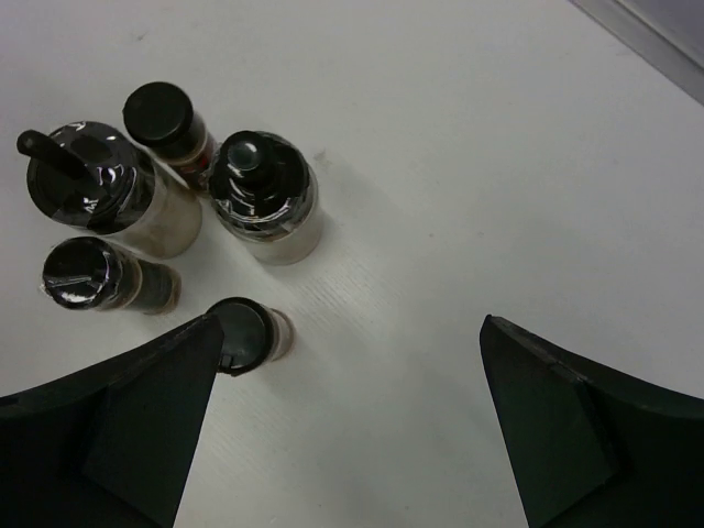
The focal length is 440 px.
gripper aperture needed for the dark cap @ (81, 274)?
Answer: 41 millimetres
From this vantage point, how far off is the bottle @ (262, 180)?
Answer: 217 millimetres
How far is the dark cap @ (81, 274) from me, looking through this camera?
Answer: 231 millimetres
